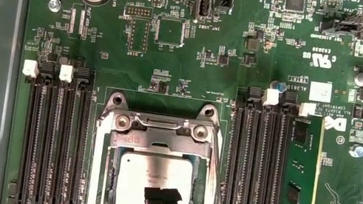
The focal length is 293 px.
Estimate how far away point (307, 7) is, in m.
0.179
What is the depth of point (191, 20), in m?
0.179
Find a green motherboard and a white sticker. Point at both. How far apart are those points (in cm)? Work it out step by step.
Green motherboard: at (146, 72), depth ≈ 17.9 cm
White sticker: at (319, 91), depth ≈ 17.7 cm
Gap in the image plane ≈ 10.7 cm
Depth gap = 17.9 - 17.7 = 0.2 cm
Straight-line distance = √(gap in the image plane² + depth gap²) = √(10.7² + 0.2²) = 10.7 cm
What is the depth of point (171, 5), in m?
0.179
